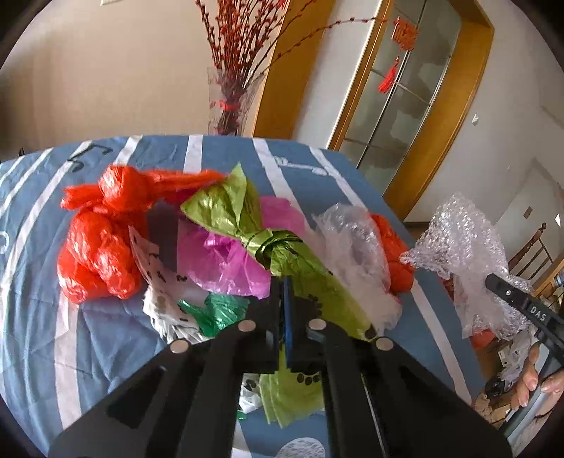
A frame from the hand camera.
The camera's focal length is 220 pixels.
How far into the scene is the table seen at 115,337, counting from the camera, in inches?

4.7

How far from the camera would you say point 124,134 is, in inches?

24.2

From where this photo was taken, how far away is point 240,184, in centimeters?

16.9

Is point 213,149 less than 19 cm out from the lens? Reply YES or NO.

NO

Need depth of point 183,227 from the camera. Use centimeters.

21.6

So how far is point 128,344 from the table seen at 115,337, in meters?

0.013

